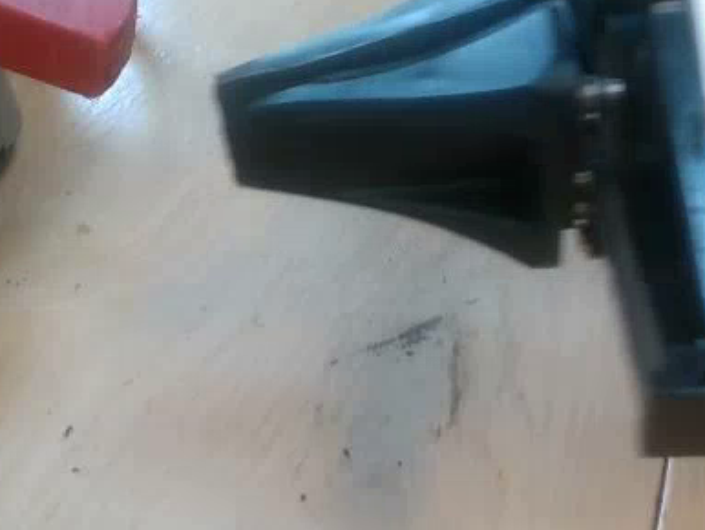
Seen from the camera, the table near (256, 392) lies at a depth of 355 mm.
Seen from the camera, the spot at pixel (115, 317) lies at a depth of 364 mm.
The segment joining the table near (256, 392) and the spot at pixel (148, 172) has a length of 106 mm.
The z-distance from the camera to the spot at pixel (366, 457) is 346 mm.
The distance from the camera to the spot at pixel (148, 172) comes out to 414 mm.
